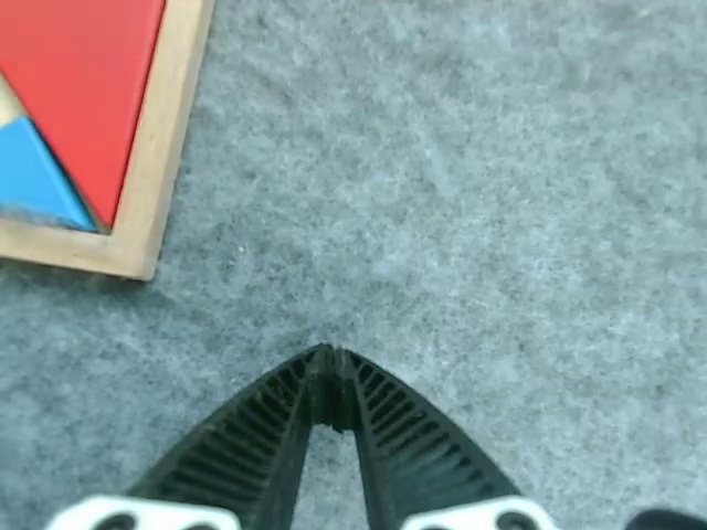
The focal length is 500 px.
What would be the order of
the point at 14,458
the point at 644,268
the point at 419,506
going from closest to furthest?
the point at 419,506 → the point at 14,458 → the point at 644,268

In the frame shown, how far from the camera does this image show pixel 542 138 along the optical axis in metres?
0.147

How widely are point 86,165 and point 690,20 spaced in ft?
0.607

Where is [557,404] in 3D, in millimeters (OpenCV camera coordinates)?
(52, 38, 137)

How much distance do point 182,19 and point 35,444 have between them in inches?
4.57

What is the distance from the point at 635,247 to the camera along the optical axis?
0.477ft

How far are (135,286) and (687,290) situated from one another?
0.154m

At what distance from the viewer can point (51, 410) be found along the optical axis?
125mm

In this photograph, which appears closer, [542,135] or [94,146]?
[94,146]

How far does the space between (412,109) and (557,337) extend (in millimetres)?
77

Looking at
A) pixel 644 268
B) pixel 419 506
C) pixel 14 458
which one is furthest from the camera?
pixel 644 268

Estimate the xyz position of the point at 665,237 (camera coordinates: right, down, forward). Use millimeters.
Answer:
(88, -8, 147)

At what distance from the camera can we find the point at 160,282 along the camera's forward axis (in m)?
0.132

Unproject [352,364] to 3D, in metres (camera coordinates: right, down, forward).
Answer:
(-0.003, 0.023, 0.116)

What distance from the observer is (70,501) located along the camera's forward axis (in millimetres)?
123

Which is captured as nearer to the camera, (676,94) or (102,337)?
(102,337)

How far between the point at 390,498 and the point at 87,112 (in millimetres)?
117

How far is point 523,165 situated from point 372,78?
0.050 m

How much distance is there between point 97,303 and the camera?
0.426ft

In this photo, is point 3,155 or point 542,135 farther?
point 542,135

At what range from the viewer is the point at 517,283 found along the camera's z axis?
0.141m

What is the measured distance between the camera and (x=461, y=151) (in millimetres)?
144

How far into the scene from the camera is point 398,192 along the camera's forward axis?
0.141 meters
